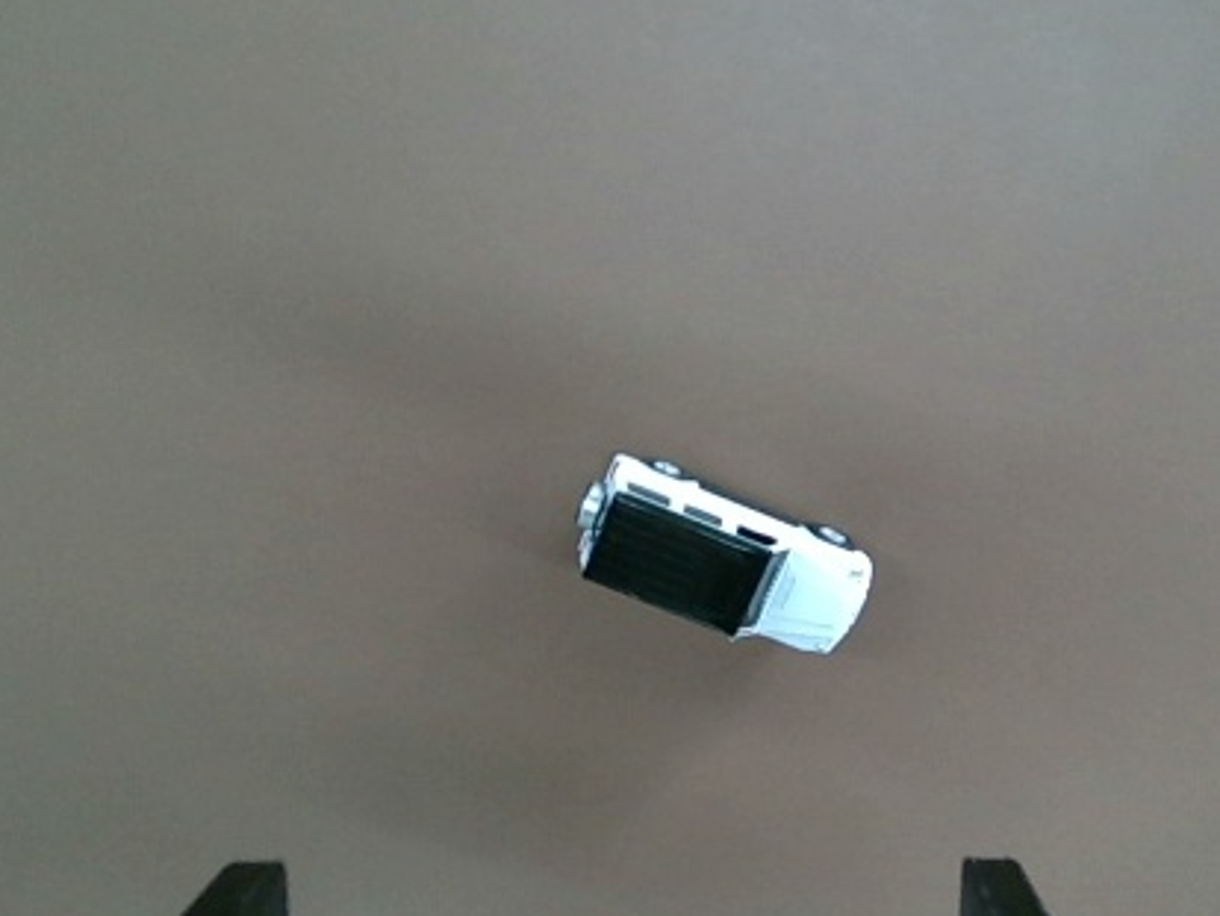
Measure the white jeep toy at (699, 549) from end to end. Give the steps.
True size ≈ 13.1 cm
Opposite edges: (581, 501), (860, 614)
Apparent size = √((860 − 581)² + (614 − 501)²) = 301 px
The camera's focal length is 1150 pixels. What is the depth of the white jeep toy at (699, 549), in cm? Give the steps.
Depth = focal length × true size / apparent size = 1150 × 13.1 / 301 = 50.0 cm
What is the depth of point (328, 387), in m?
0.516
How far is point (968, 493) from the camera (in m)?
0.517
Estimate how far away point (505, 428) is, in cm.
51.8
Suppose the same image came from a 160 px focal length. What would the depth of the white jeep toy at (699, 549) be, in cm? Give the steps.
Depth = focal length × true size / apparent size = 160 × 13.1 / 301 = 7.0 cm
